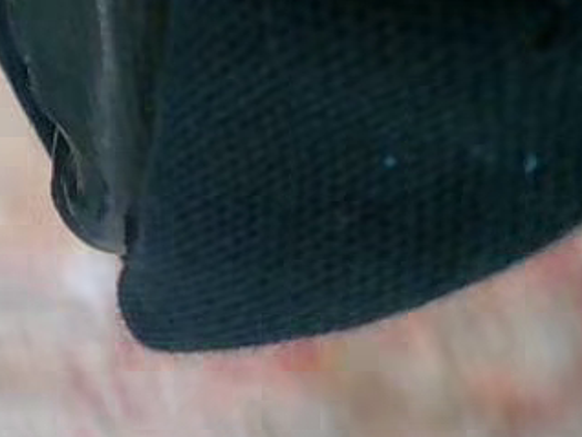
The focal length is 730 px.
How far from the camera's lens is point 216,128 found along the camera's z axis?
75mm

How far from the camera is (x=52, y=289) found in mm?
357

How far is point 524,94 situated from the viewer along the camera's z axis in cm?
7.1

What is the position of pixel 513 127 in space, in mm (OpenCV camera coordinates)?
(20, -8, 72)

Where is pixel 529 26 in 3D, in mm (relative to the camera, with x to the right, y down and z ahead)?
(20, -16, 69)

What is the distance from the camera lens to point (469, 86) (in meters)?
0.070

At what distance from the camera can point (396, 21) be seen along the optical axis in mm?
69

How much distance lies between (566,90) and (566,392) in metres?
0.513

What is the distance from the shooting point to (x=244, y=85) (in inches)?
2.88

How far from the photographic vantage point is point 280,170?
7.6 centimetres

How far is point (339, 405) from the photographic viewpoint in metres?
0.547

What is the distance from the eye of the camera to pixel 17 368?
1.512 feet

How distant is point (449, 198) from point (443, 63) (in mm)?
14

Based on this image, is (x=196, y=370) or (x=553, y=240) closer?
(x=553, y=240)

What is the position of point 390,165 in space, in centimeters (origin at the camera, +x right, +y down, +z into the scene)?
(0.9, -0.5, 7.5)

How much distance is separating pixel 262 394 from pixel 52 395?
0.516 ft

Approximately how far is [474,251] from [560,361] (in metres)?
0.435

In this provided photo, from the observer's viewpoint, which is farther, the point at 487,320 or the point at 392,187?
the point at 487,320

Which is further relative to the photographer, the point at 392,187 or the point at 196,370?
the point at 196,370
